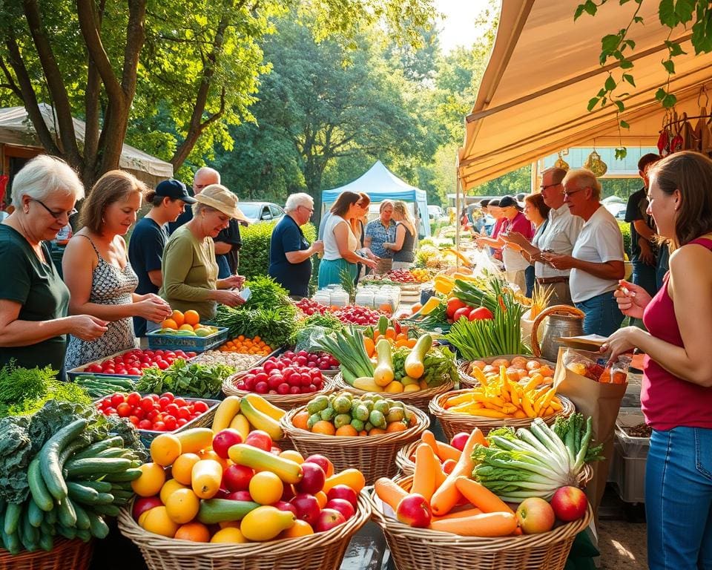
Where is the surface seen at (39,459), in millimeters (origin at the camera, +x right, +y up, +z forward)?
(-827, -455, 1705)

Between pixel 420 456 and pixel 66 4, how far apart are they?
10073 millimetres

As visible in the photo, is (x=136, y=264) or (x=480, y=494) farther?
(x=136, y=264)

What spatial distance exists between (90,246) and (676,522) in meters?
3.17

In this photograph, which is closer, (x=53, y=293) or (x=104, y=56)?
(x=53, y=293)

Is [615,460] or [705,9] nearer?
[705,9]

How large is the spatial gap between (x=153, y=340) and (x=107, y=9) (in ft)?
27.9

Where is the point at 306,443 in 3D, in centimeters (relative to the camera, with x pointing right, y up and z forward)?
(-19, -62, 254)

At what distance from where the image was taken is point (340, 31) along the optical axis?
13398mm

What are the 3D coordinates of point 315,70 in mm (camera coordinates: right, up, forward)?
(-2083, 11064, 33594)

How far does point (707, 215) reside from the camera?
225 cm

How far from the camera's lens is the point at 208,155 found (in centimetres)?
1484

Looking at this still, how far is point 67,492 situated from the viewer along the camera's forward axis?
1.69 m

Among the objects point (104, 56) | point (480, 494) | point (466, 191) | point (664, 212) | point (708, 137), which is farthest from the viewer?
point (466, 191)

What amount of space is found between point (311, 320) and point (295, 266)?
7.04 ft

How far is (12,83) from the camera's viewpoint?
959 centimetres

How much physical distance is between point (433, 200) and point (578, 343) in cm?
6224

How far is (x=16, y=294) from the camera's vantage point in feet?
9.07

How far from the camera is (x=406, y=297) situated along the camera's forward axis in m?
7.97

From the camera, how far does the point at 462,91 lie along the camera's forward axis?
59531mm

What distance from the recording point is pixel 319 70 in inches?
1331

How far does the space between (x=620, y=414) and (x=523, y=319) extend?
82 cm

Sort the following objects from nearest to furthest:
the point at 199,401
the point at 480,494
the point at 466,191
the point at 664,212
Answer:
the point at 480,494, the point at 664,212, the point at 199,401, the point at 466,191
